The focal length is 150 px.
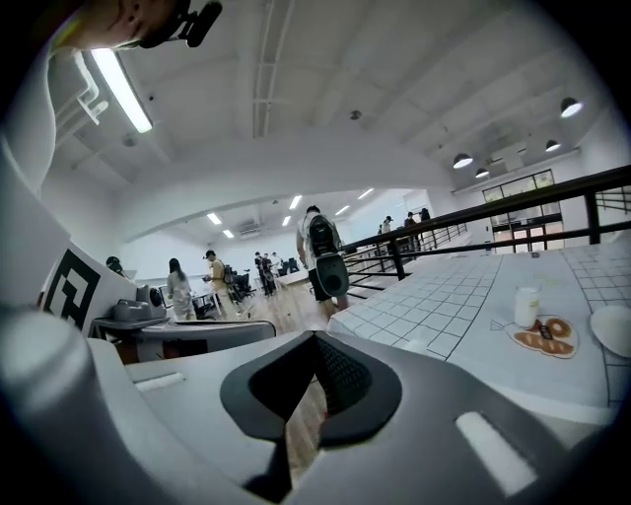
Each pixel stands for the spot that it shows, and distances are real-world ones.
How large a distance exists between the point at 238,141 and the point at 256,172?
74.8 cm

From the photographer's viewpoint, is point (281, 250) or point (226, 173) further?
point (281, 250)

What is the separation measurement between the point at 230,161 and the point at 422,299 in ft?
9.95

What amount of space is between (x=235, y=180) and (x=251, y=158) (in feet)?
1.69

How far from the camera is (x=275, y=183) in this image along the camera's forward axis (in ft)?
7.71

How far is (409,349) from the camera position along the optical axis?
254mm

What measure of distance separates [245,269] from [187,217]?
9.291 feet

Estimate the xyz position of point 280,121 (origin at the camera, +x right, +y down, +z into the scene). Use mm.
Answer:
(-639, -2424, 2096)

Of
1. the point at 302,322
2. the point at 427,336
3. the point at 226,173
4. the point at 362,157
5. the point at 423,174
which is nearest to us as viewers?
the point at 427,336

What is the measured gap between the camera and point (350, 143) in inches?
106.38

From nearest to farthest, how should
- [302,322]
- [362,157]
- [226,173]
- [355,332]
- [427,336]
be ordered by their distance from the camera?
[427,336] < [355,332] < [302,322] < [226,173] < [362,157]

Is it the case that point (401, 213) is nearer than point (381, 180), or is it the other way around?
point (381, 180)

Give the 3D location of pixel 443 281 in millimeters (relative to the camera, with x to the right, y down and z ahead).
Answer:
(509, 99, 488)

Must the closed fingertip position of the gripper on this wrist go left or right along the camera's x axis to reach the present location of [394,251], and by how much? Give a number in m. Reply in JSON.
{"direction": "right", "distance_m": 0.708}

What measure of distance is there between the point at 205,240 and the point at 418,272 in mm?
5351

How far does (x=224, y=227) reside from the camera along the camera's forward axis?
4.16m

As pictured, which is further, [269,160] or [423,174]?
[423,174]

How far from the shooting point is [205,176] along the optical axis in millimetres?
1956

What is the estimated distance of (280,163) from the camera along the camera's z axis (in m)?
2.35

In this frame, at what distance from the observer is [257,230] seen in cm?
463.3

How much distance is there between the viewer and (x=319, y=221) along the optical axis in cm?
160.3

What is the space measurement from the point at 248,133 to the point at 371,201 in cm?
385.9

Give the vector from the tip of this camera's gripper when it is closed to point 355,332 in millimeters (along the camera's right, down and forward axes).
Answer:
(119, 164, 286)

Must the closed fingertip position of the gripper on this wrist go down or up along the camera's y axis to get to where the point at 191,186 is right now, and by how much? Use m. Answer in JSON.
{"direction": "up", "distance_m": 1.195}

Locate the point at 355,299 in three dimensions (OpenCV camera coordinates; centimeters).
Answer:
(57.0, 61.7, 208.4)

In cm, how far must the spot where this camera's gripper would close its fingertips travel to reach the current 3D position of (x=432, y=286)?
60.0

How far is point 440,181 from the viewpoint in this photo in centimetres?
369.9
